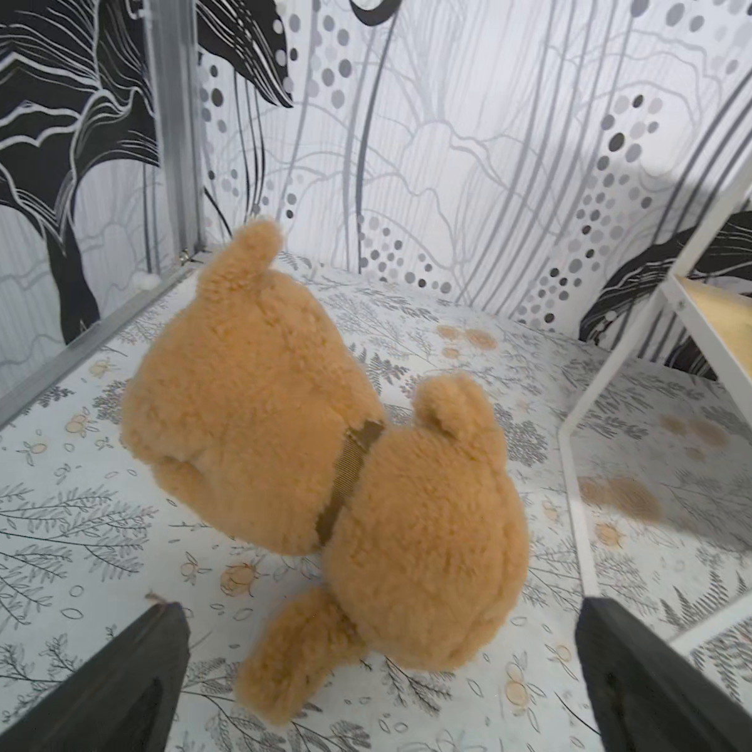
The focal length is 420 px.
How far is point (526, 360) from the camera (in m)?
0.495
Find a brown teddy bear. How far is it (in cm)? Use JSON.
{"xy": [253, 413], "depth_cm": 20.5}
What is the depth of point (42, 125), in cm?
34.4
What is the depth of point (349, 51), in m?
0.437
